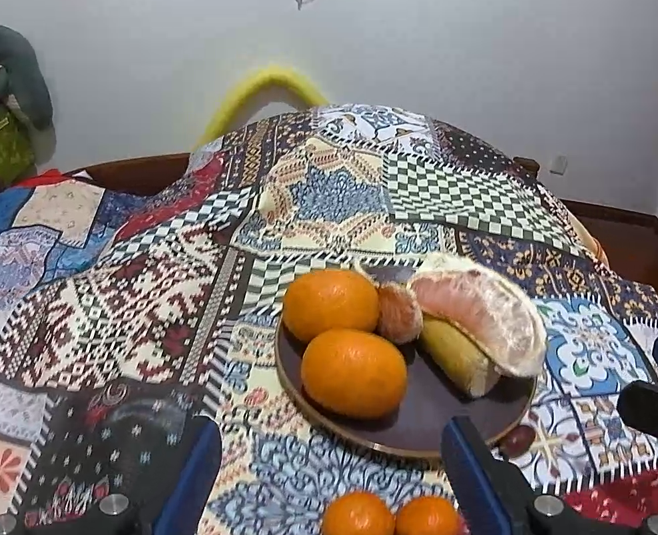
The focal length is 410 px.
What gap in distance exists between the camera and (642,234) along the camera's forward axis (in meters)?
1.77

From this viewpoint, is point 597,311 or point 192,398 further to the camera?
point 597,311

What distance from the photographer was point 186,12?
44.95 inches

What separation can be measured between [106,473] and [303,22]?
1414 mm

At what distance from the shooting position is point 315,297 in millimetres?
264

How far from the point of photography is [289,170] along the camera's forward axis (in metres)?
0.51

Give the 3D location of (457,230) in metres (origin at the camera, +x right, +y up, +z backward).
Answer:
(0.147, 0.044, -0.456)

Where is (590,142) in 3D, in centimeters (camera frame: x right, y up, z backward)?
(120.1, 61.9, -156.8)

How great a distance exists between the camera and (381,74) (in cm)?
137.0

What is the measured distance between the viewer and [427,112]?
1.47 meters

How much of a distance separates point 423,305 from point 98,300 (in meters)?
0.26

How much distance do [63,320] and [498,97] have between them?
63.87 inches

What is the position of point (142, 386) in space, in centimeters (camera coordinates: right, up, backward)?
(-12.2, -7.4, -23.9)

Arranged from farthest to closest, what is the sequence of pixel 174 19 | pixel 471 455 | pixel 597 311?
1. pixel 174 19
2. pixel 597 311
3. pixel 471 455

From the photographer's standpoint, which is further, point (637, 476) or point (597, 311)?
point (597, 311)

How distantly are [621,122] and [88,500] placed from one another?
2172 millimetres

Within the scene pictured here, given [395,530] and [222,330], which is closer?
[395,530]

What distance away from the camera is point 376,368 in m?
0.22

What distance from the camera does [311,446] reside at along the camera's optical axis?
0.23 meters

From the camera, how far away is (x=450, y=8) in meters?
1.21

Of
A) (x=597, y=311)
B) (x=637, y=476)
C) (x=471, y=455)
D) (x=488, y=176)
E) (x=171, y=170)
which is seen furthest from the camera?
(x=171, y=170)

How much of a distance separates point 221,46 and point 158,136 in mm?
413

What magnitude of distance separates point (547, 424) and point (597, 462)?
0.157 ft
